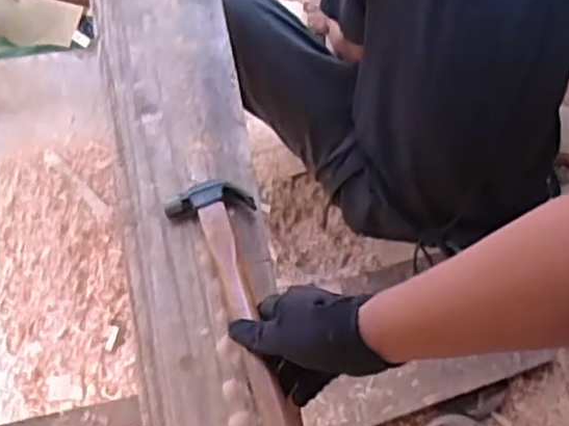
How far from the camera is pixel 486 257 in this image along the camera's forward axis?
52.3 centimetres

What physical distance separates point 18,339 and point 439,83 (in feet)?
3.23

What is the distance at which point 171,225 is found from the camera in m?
0.80

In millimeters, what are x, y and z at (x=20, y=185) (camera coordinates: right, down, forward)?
(-540, -57, 1542)

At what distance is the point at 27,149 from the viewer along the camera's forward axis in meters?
1.59

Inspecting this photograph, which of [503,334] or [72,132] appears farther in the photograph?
[72,132]

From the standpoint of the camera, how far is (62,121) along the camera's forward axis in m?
1.56

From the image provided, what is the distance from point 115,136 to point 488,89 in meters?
0.52

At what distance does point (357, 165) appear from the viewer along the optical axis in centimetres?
121.8

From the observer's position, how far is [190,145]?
829mm

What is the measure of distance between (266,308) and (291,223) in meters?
0.79

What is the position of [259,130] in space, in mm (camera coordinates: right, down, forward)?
(-50, -170, 1507)

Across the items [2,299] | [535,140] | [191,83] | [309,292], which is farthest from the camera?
[2,299]

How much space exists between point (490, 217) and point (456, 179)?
0.09 meters

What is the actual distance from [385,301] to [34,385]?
1094mm

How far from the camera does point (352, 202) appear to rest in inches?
47.19

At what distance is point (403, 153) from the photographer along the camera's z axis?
1096mm

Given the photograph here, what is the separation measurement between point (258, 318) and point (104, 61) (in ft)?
1.22

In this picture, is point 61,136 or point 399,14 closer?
point 399,14

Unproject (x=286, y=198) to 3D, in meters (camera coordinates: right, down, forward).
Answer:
(0.005, -0.029, 1.496)

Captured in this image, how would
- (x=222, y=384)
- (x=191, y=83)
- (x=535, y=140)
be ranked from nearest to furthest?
(x=222, y=384) < (x=191, y=83) < (x=535, y=140)

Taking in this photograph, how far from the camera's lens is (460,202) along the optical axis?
1141 mm

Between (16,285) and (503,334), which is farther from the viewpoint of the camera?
(16,285)
